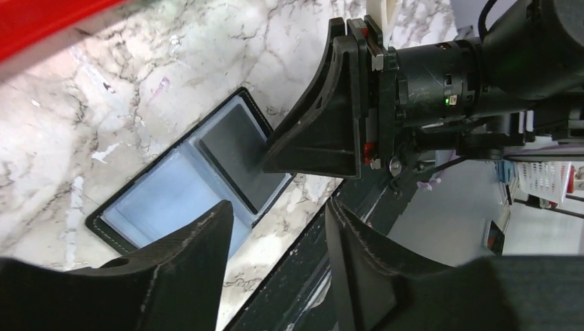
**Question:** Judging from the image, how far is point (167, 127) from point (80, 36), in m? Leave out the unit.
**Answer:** 0.075

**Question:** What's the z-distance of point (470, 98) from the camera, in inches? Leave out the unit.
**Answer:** 7.8

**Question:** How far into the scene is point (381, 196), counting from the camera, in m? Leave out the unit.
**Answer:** 0.416

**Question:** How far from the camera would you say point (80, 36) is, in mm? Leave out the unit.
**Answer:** 185

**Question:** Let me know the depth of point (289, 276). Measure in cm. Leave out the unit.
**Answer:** 31.2

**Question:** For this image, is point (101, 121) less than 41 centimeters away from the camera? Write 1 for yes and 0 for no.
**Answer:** 1

